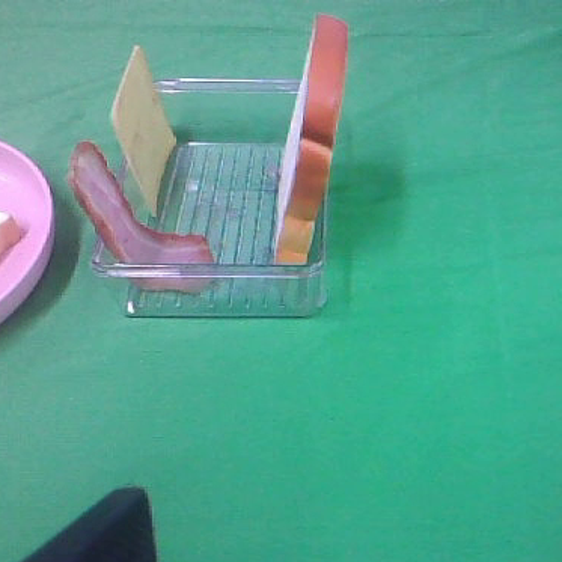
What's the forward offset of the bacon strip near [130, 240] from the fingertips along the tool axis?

approx. 14.0in

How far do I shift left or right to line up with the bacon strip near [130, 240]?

5.5in to the left

